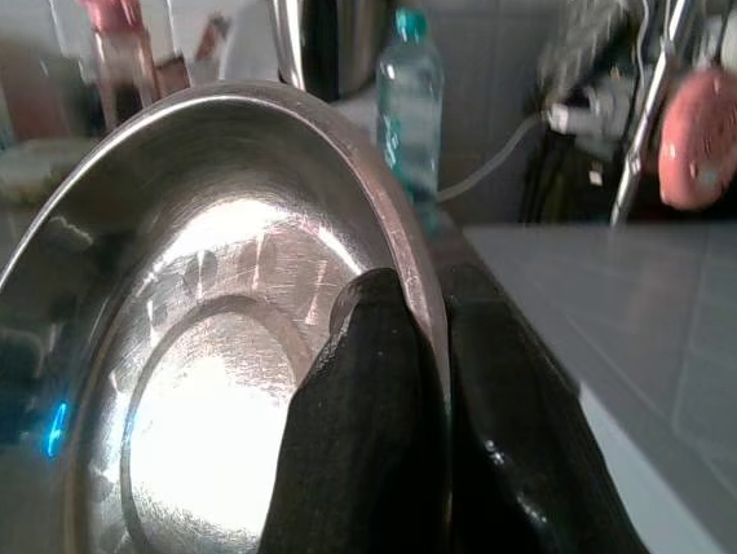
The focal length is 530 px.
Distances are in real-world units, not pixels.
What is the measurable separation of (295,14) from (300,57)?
50 mm

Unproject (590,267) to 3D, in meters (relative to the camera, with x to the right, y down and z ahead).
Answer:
(0.217, -0.009, 0.504)

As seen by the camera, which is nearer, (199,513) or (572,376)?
(199,513)

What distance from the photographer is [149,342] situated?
6.70 inches

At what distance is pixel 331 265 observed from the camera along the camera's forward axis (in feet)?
0.44

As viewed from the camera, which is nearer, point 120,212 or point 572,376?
point 120,212

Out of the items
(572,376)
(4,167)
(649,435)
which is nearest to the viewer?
(649,435)

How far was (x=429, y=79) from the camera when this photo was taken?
0.50 meters

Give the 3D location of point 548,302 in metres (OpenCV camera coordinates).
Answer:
(0.152, 0.021, 0.435)

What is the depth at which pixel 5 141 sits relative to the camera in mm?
722

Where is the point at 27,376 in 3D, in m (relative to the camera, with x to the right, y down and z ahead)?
(-0.105, 0.031, 0.164)

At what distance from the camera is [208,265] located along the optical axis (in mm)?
163

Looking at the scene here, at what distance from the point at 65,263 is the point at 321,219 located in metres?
0.09

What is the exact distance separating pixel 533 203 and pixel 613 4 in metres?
0.32

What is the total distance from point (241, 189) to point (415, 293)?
90 mm

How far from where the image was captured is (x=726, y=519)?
0.23m

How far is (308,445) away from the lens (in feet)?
0.20

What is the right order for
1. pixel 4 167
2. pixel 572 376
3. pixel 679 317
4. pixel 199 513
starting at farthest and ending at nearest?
1. pixel 4 167
2. pixel 679 317
3. pixel 572 376
4. pixel 199 513

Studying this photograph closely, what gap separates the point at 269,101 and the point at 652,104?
602 millimetres

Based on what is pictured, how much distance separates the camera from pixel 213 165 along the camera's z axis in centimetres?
14.6

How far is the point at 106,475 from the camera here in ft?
0.54

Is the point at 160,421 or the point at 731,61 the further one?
the point at 731,61

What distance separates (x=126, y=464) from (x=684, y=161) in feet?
1.90
